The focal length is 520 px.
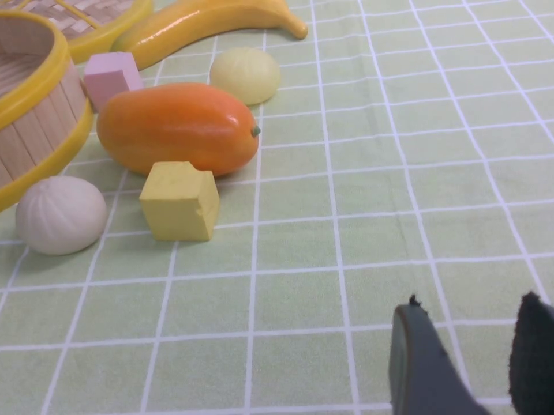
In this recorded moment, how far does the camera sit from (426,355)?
0.09 meters

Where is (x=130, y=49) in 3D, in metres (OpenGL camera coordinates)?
(-0.130, 0.141, -0.466)

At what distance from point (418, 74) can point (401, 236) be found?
17.5 cm

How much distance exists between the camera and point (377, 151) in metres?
0.35

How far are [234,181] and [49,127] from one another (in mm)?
137

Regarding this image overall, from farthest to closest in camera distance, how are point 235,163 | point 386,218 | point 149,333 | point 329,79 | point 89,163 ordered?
point 329,79
point 89,163
point 235,163
point 386,218
point 149,333

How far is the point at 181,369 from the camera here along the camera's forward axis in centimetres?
25.0

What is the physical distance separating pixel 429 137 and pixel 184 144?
162 millimetres

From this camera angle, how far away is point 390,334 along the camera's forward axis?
24.9 cm

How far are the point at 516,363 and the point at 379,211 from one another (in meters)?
0.20

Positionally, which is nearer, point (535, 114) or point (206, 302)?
point (206, 302)

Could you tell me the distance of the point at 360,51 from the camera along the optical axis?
455 millimetres

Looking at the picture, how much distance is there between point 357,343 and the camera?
0.813 ft

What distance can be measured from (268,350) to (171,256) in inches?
3.53

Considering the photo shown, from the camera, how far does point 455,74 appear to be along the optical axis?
16.04 inches

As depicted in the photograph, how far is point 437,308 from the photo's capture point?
0.26 meters

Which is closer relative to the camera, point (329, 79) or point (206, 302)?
point (206, 302)

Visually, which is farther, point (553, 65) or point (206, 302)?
point (553, 65)

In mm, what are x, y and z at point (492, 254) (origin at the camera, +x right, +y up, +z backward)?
(112, -25, -276)

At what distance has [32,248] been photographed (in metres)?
0.31

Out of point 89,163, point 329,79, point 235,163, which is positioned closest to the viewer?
point 235,163

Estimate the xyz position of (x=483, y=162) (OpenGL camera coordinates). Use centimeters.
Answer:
(12.7, 2.8, -32.8)

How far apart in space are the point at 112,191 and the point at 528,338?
0.999 ft
